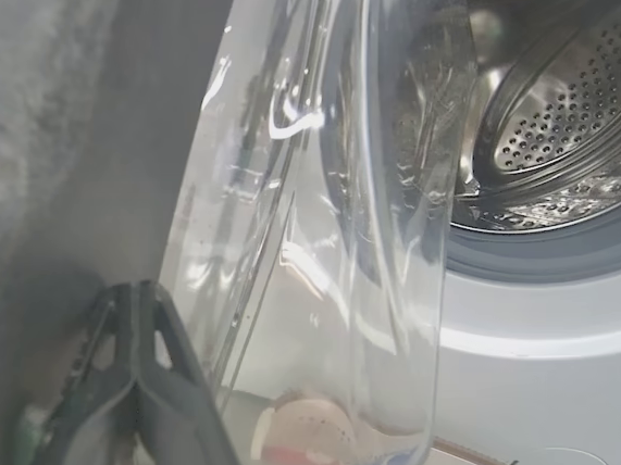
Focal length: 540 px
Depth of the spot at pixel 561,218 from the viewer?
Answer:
24.1 in
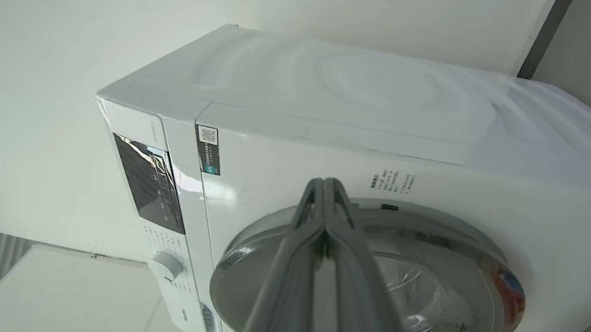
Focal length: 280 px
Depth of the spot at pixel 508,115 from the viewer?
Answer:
18.3 in
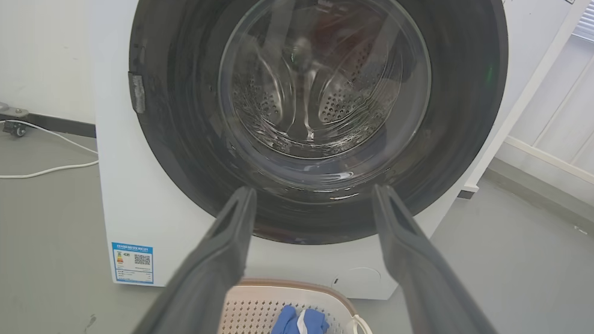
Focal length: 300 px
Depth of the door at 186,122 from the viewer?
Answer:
16.3 in
